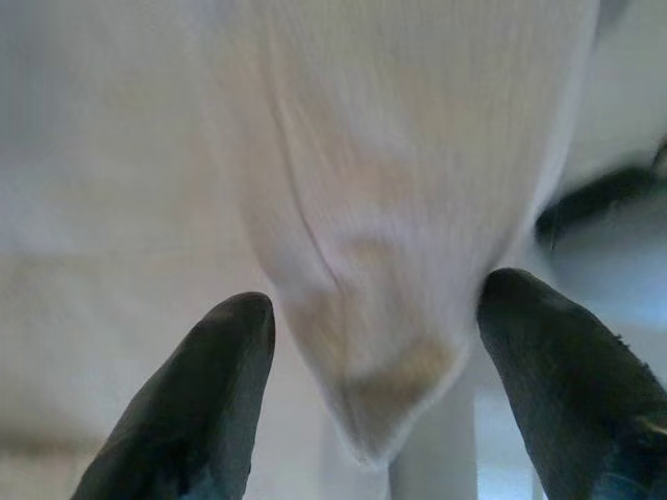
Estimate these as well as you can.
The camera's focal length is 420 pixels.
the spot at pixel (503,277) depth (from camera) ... 9.8 cm
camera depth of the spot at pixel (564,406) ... 6.5 cm
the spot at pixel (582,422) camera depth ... 6.2 cm
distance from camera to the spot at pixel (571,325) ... 7.3 cm
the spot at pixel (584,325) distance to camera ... 7.3 cm
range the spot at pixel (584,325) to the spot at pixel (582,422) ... 1.8 cm
